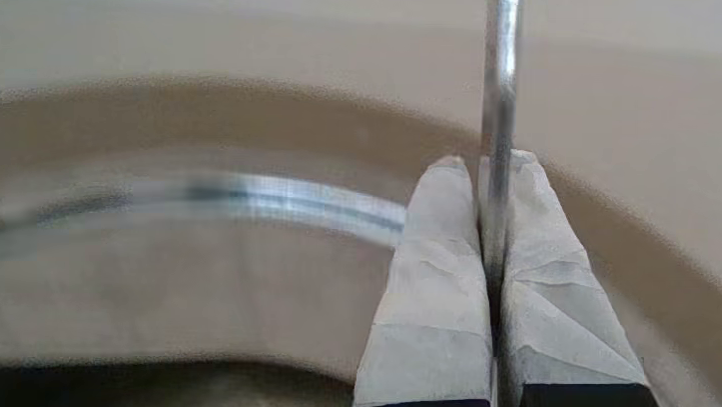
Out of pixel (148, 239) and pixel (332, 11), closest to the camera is pixel (148, 239).
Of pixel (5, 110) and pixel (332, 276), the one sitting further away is pixel (5, 110).
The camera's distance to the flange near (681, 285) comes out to 15.6 cm.
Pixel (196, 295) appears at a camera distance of 15.6 cm.
